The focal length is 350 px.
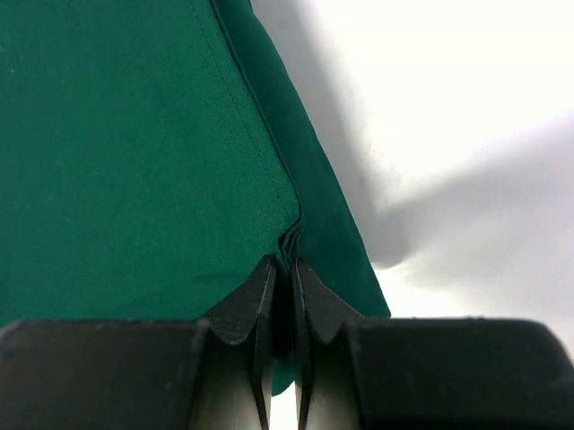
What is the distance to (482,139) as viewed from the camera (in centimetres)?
17.6

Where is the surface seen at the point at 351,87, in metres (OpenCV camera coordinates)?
(0.037, -0.070, 0.196)

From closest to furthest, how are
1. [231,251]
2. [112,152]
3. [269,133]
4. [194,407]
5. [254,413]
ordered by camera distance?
[194,407] → [254,413] → [269,133] → [231,251] → [112,152]

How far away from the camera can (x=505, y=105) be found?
0.169 metres

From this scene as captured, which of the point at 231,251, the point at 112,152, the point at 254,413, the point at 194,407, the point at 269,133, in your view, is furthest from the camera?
the point at 112,152

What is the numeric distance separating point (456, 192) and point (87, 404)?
0.191 metres

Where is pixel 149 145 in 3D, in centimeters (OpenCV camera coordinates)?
(-7.4, -3.7, 19.1)

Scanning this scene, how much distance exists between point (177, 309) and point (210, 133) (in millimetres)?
103

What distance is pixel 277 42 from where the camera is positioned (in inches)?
8.14

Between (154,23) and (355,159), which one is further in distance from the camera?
(355,159)

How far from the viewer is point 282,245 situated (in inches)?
5.90

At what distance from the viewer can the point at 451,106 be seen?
0.178 m

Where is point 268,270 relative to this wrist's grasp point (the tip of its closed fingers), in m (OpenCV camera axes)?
(-0.003, 0.001, -0.029)

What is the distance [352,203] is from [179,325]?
180mm

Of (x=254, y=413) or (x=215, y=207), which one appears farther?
(x=215, y=207)

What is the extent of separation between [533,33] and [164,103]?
17.9 cm

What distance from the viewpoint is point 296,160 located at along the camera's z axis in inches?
6.51

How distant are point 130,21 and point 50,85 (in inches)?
2.68

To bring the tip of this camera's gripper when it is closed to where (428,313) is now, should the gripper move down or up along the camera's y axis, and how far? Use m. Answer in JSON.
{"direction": "down", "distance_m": 0.039}

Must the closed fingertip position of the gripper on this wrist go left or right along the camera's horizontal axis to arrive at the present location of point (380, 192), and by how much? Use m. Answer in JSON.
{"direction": "right", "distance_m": 0.057}

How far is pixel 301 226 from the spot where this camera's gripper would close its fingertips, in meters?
0.018

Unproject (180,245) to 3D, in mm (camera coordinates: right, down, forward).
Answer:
(-58, 17, 195)

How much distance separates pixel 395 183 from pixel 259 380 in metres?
0.149

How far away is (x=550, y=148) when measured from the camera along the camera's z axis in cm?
16.6

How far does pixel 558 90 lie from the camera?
16.0 cm

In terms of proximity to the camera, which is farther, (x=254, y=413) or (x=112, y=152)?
(x=112, y=152)

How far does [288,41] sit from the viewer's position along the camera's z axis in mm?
204
